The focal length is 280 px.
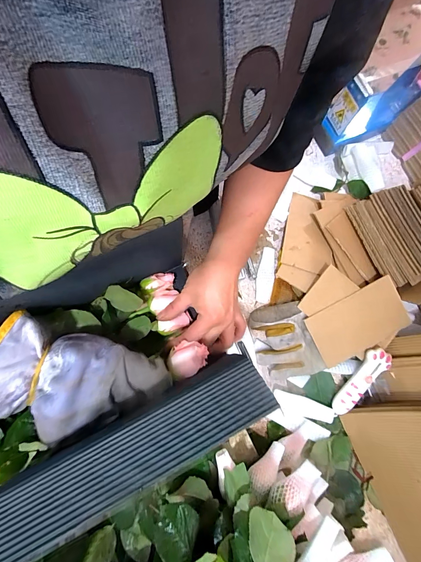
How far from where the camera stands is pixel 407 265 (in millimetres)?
419

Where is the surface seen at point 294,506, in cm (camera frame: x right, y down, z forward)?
(8.7, 23.4, 29.2)

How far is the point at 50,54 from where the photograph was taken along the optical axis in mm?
103

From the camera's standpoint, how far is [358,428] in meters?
0.403

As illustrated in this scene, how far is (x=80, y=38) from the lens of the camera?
10.1 centimetres

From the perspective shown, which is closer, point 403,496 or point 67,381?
point 67,381

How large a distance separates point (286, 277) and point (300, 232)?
0.273 ft

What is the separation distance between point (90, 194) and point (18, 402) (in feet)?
0.704

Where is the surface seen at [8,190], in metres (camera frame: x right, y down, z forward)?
(-0.088, -0.040, 0.118)

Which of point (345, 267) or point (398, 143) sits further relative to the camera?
point (398, 143)

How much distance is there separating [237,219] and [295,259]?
14.9cm

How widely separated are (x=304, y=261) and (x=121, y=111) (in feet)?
1.161

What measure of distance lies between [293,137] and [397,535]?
0.517 metres

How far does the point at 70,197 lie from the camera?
0.134 m

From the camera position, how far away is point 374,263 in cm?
42.6

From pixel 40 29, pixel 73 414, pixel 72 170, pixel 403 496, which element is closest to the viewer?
pixel 40 29

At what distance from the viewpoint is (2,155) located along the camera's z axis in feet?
0.357

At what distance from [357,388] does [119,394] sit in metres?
0.325

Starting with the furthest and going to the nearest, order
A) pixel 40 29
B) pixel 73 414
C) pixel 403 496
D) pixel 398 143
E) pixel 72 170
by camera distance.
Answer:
1. pixel 398 143
2. pixel 403 496
3. pixel 73 414
4. pixel 72 170
5. pixel 40 29

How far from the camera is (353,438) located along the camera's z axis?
40.6 cm

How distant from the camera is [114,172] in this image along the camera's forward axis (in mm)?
140

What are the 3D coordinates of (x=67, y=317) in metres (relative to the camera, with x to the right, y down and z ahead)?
(-0.171, 0.043, 0.328)
